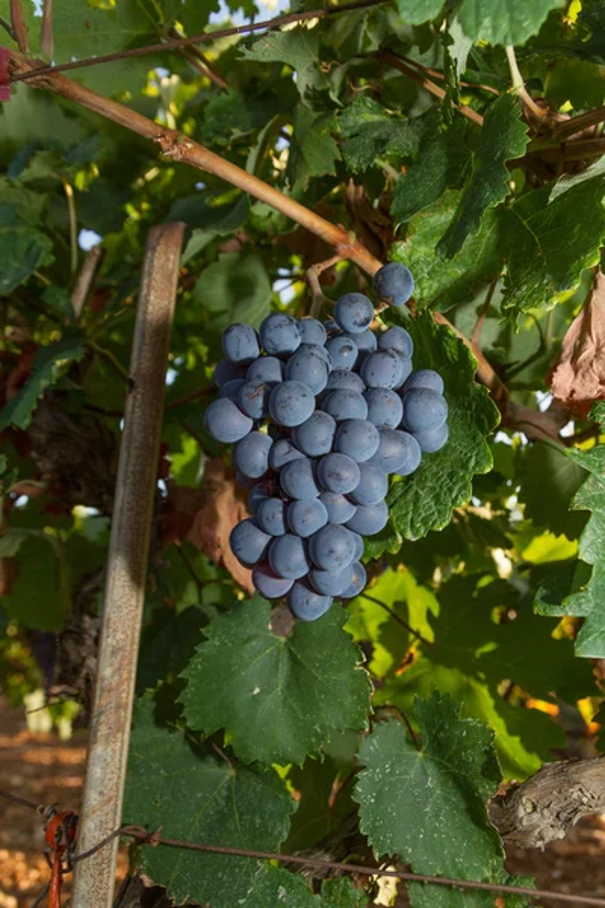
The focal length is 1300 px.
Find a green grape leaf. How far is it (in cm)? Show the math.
Location: (463, 442)
Edges: (433, 527), (451, 330)
Size in pixels = sqrt((451 - 433)^2 + (527 - 330)^2) = 198 px
True size ≈ 7.8 cm
Distance from the camera = focal length * true size / size in pixels = 1300 * 7.8 / 198 = 51.2 cm
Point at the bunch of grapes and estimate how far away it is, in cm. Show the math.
Location: (321, 439)
Edges: (291, 609), (384, 267)
Size in pixels = sqrt((384 - 291)^2 + (609 - 267)^2) = 354 px
True size ≈ 13.2 cm
Distance from the camera = focal length * true size / size in pixels = 1300 * 13.2 / 354 = 48.5 cm
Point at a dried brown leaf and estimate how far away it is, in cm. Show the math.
Location: (220, 521)
Edges: (212, 460), (248, 592)
Size in pixels = sqrt((248 - 212)^2 + (592 - 460)^2) = 137 px
True size ≈ 6.9 cm
Distance from the camera = focal length * true size / size in pixels = 1300 * 6.9 / 137 = 65.5 cm
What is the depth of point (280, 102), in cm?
67.5
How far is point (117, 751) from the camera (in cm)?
54.6
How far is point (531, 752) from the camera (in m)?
0.714
